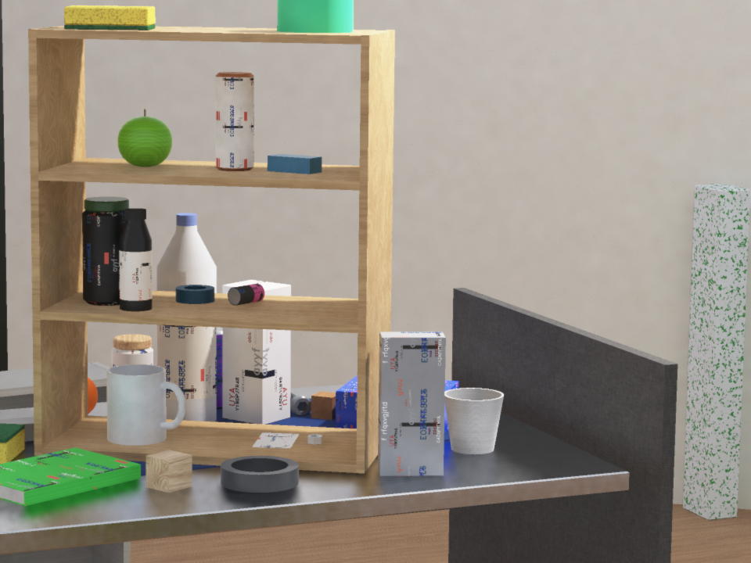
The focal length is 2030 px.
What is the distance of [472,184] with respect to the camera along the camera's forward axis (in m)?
6.05

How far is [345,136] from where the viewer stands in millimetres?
6123

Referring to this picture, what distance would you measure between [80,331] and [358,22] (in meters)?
3.22

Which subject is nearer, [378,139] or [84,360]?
[378,139]

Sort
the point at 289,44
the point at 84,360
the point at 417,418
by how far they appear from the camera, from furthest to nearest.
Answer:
1. the point at 289,44
2. the point at 84,360
3. the point at 417,418

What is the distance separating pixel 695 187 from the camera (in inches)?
229.78

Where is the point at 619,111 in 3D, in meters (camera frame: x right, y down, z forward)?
(0.711, -0.495, 5.908)

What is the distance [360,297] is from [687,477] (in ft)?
11.22

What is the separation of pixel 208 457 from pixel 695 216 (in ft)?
10.82

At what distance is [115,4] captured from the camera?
6.24 metres

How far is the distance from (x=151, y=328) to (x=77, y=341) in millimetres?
3425

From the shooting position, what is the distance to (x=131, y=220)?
278.7 centimetres

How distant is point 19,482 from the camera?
2.61 meters

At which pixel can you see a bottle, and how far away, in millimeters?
(188,344), 2991 millimeters

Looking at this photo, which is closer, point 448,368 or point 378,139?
point 378,139

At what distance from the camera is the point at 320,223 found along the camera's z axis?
6.18 meters

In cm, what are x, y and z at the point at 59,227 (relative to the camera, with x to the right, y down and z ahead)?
(-44.5, -7.5, 285.6)

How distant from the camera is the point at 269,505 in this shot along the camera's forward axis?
2588 mm
